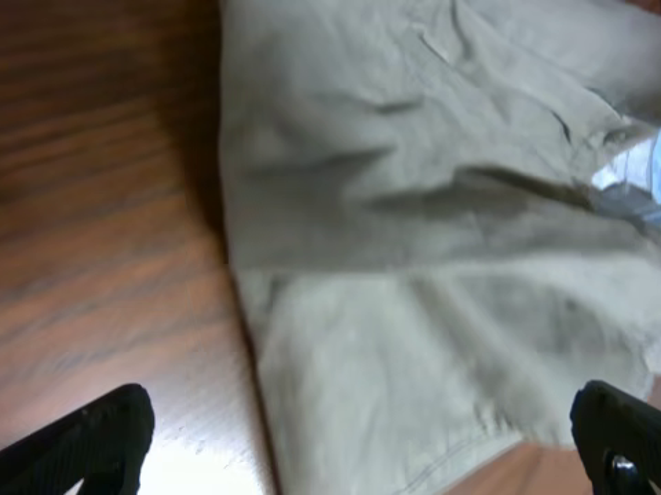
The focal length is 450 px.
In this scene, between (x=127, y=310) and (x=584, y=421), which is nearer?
(x=584, y=421)

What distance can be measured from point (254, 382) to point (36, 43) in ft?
0.47

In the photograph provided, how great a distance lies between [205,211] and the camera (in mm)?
177

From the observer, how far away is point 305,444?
0.611 ft

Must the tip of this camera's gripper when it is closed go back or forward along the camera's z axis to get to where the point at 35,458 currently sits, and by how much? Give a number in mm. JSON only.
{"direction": "back", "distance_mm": 27}

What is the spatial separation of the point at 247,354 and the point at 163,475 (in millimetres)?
53

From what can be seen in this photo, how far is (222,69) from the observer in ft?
0.57

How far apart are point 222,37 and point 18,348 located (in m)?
0.13

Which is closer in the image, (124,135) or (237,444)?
(124,135)

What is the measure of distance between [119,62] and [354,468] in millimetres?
186

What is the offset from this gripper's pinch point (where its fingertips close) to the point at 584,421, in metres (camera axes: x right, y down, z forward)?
(0.045, 0.002, -0.008)

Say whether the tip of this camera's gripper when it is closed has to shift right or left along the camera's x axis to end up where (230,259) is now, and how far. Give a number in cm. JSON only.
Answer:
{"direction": "left", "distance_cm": 4.3}

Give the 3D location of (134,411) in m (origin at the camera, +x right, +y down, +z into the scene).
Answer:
(-0.039, 0.033, 0.093)

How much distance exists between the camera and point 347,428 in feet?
0.64

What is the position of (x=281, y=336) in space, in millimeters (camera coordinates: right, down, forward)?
(-19, 36, 182)

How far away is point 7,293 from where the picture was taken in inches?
5.87

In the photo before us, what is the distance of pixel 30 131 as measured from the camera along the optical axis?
151 millimetres

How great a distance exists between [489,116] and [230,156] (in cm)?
13.6

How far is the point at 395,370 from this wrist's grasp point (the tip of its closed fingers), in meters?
0.11

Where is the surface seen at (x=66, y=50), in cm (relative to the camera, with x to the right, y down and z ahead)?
(-8.7, -6.6, 15.5)

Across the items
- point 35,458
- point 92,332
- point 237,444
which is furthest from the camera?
point 237,444

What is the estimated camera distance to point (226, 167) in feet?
0.56

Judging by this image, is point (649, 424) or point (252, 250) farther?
point (252, 250)

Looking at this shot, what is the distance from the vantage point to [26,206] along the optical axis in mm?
151

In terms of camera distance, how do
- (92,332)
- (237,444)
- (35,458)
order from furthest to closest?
(237,444) → (92,332) → (35,458)

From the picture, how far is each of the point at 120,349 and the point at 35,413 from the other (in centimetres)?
3.1

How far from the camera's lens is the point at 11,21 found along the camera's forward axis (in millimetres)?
148
